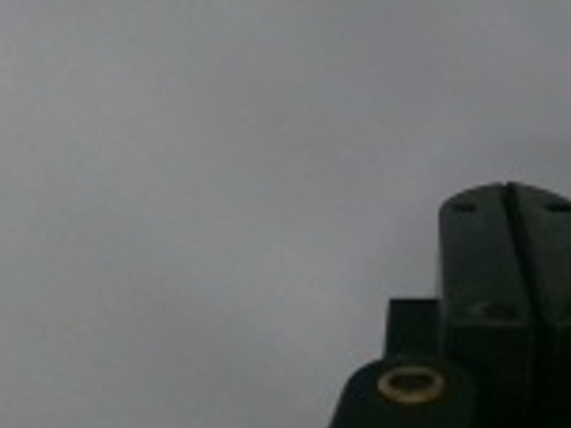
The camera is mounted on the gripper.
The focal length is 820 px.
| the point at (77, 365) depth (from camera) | 18.1 centimeters |
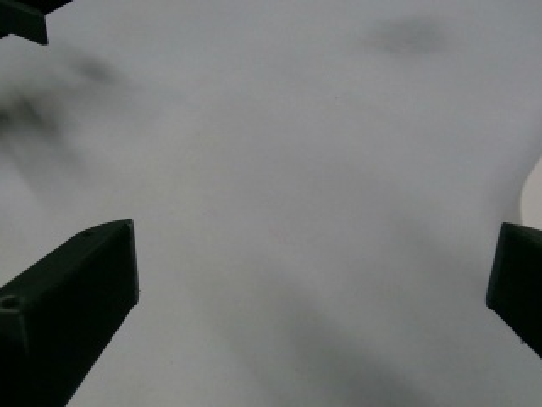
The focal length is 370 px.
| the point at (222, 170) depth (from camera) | 24.9 centimeters |
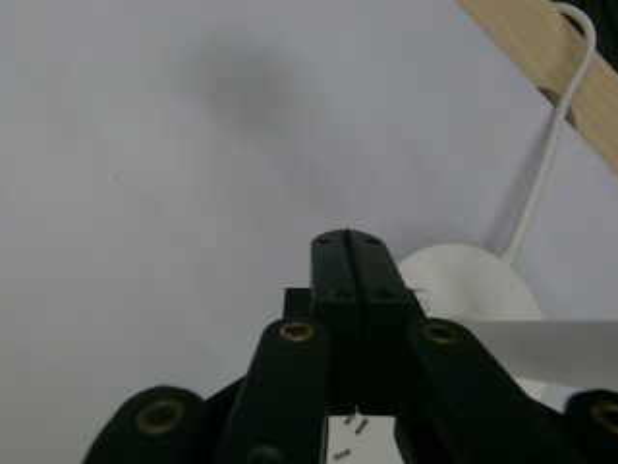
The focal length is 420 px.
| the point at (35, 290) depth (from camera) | 19.6 centimeters |
